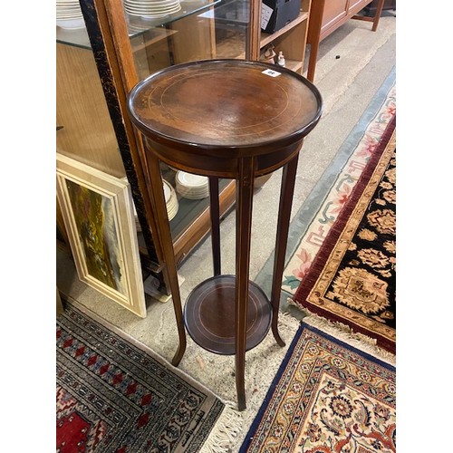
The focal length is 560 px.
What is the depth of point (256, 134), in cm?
129.0
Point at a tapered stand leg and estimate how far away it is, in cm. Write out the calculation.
Pixel: (243, 270)
Edges: (239, 409), (245, 159)
Size in pixels = sqrt((245 - 239)**2 + (409 - 159)**2) = 250 px
Real size ~ 63.9 cm
Depth = focal length * real size / size in pixels = 560 * 63.9 / 250 = 143.1 cm
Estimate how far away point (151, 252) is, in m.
1.992
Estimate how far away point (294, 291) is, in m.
2.158
